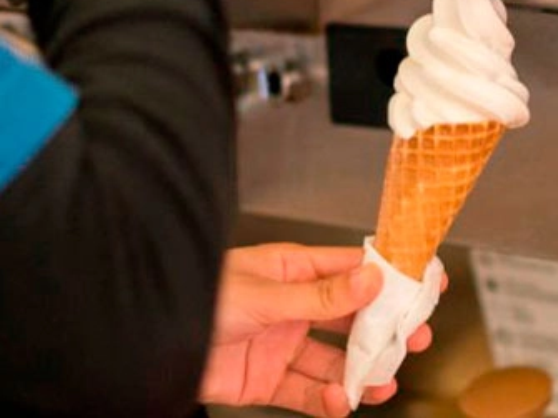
What is the maximum extent of the white napkin around cone at [387, 323] in m? 0.09 m.
